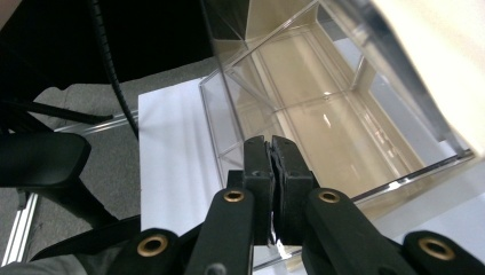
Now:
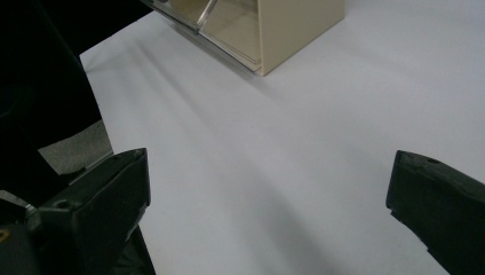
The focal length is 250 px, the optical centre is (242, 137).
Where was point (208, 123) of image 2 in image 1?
out of view
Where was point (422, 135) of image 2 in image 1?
out of view
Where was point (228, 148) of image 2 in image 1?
out of view
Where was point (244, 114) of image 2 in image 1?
out of view
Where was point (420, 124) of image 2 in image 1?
out of view
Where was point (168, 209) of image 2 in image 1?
out of view
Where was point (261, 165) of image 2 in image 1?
out of view
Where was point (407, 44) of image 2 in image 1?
out of view
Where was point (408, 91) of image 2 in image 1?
out of view
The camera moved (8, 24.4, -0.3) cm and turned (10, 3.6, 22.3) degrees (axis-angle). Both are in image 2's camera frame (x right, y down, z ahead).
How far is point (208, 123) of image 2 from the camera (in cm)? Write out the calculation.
Match in image 1: out of view, so can't triangulate
Depth by eye: about 25.8 cm
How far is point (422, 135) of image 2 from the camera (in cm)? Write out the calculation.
Match in image 1: out of view, so can't triangulate
Depth by eye: about 18.0 cm
